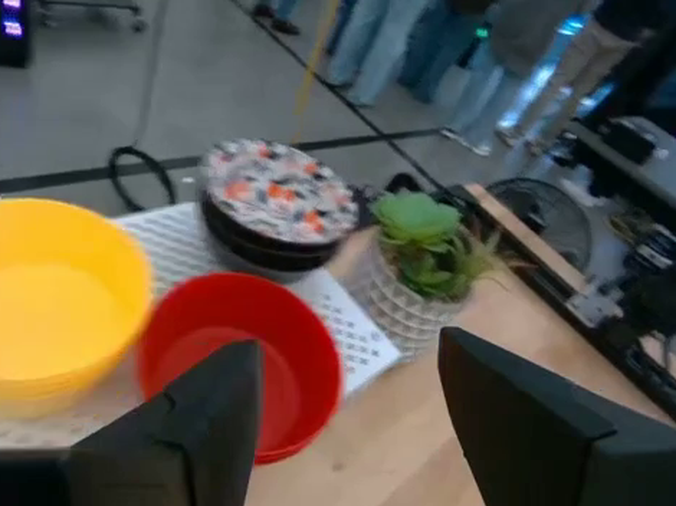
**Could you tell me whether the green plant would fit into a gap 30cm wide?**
Yes

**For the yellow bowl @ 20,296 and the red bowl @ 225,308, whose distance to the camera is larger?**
The red bowl

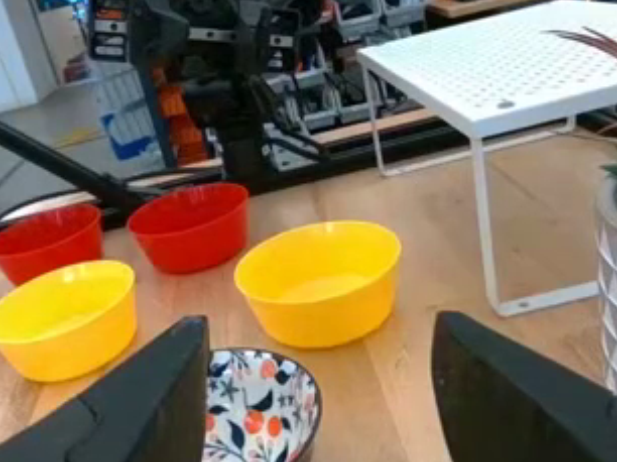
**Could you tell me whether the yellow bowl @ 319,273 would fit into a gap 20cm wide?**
Yes

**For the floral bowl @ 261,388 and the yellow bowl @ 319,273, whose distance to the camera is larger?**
The yellow bowl

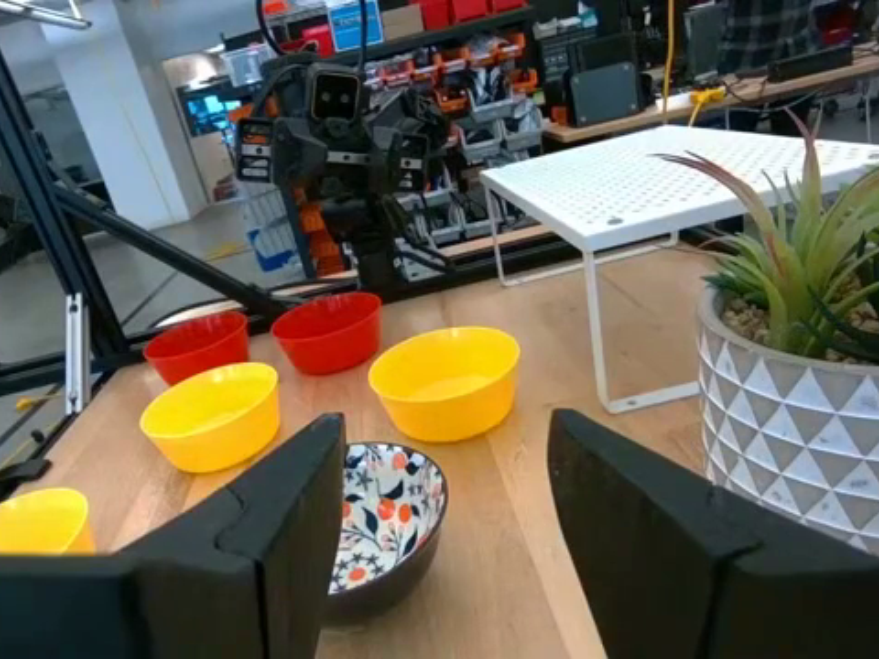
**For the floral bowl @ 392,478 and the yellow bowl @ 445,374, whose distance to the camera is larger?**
The yellow bowl

